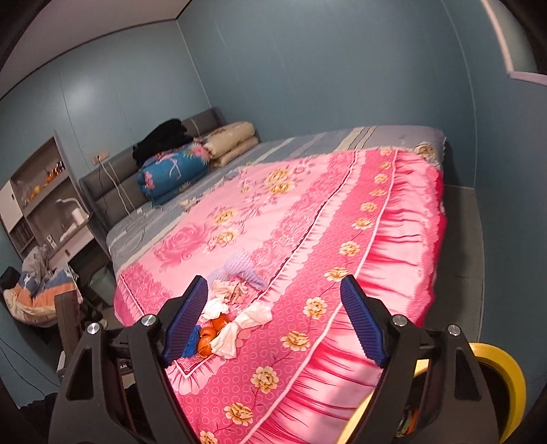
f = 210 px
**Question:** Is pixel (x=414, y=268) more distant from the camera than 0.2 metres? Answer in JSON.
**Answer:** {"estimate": true}

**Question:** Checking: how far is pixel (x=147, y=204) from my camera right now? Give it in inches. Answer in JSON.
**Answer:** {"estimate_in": 70.2}

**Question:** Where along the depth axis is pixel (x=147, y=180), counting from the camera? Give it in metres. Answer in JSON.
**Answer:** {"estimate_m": 1.378}

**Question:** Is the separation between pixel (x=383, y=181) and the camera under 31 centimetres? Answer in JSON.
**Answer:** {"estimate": false}

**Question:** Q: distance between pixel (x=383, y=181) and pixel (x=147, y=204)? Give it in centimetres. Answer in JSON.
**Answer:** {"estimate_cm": 197.6}

